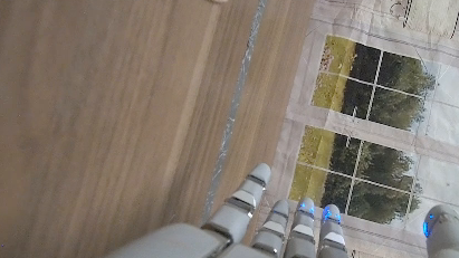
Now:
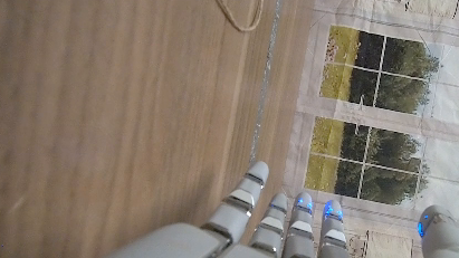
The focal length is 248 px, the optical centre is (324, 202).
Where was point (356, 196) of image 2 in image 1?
[344, 211]
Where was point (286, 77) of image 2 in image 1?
[273, 77]
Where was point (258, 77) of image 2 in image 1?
[233, 64]
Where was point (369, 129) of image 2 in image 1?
[360, 142]
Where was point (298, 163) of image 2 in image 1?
[284, 172]
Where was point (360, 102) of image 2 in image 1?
[353, 114]
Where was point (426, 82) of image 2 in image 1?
[421, 99]
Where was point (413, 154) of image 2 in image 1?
[406, 172]
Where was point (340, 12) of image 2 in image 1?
[337, 23]
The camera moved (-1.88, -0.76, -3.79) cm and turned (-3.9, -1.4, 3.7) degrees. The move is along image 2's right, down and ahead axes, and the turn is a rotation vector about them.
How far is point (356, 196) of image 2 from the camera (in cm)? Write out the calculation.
Same point in image 1: (344, 211)
Lens distortion: small
With the camera's turn undone = (344, 211) rotated by (3.9, 1.4, -3.7) degrees = (350, 193)
Parallax in x = 350 - 356 = -6 px, too small to triangulate
Depth by eye ≈ 56.5 cm
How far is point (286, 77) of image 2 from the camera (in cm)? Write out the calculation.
Same point in image 1: (273, 77)
Lens distortion: small, but non-square pixels can throw off triangulation
Depth by eye ≈ 40.7 cm
